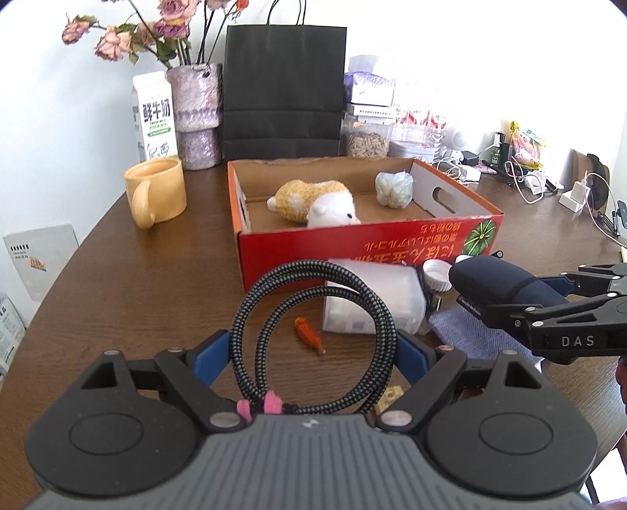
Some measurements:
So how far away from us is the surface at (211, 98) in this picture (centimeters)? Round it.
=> 51 centimeters.
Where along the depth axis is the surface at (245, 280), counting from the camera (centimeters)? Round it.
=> 26 centimeters.
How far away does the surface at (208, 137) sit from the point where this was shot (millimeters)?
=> 570 millimeters.
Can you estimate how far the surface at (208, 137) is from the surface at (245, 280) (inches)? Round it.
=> 18 inches.
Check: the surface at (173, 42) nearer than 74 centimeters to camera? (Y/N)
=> Y.
